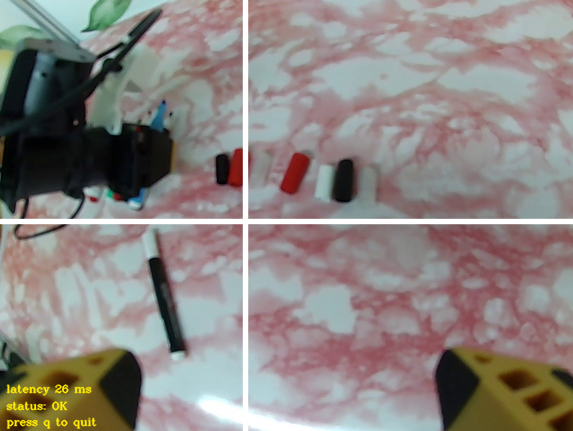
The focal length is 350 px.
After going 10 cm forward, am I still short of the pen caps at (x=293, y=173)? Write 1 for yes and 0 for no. 1
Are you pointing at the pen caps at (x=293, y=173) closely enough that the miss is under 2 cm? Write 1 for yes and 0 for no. 0
